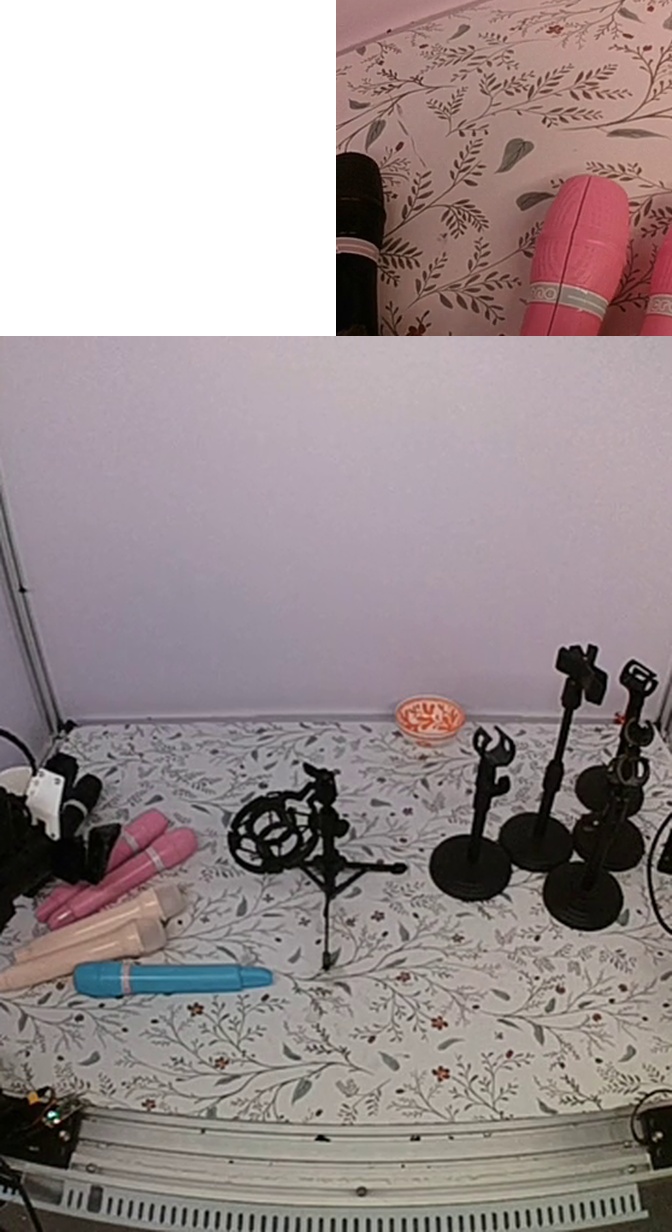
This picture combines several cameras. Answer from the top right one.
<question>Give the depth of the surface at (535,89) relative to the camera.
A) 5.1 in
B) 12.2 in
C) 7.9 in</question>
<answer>B) 12.2 in</answer>
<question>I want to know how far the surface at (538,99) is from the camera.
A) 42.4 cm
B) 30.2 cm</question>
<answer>B) 30.2 cm</answer>
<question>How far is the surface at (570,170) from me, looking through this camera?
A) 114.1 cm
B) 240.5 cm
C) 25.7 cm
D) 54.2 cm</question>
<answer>C) 25.7 cm</answer>
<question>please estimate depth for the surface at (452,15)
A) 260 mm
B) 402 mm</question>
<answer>B) 402 mm</answer>
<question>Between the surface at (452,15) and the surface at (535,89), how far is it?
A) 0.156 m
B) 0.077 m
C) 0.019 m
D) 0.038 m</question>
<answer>A) 0.156 m</answer>
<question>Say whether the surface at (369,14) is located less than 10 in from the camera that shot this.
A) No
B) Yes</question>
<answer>A) No</answer>
